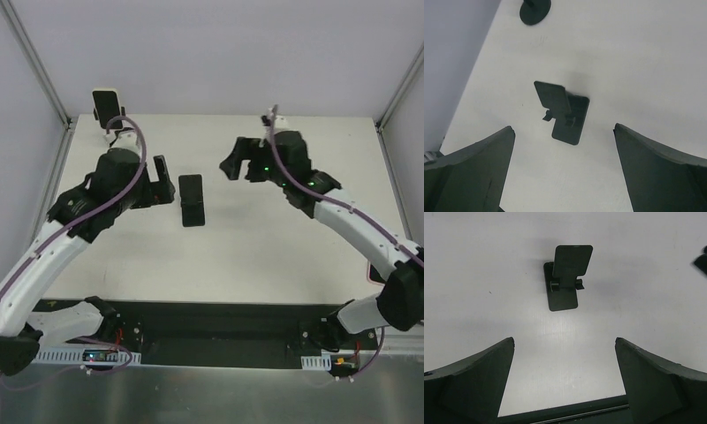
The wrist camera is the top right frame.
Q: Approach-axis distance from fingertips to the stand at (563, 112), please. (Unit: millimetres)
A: 128 millimetres.
